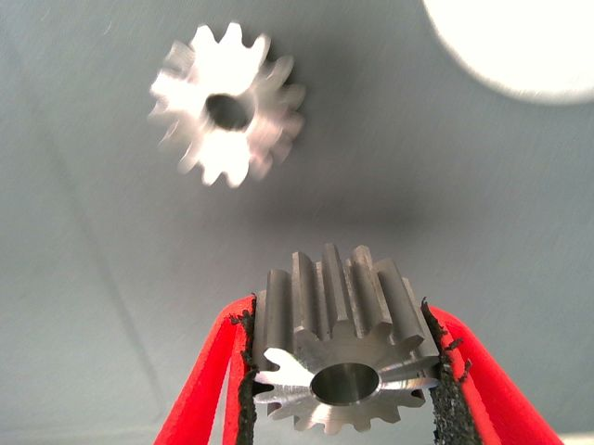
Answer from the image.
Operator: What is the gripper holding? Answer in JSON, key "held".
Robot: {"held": "metal gear"}
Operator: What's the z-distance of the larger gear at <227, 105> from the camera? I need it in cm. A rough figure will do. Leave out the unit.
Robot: 12
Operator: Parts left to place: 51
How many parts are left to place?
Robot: 51 parts
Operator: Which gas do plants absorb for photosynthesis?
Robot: Carbon dioxide
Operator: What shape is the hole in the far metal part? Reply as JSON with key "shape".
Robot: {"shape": "round"}
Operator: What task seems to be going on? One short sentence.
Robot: The robot seems to be picking up or placing metal parts.
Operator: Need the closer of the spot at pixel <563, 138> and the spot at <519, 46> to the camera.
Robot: spot at <519, 46>
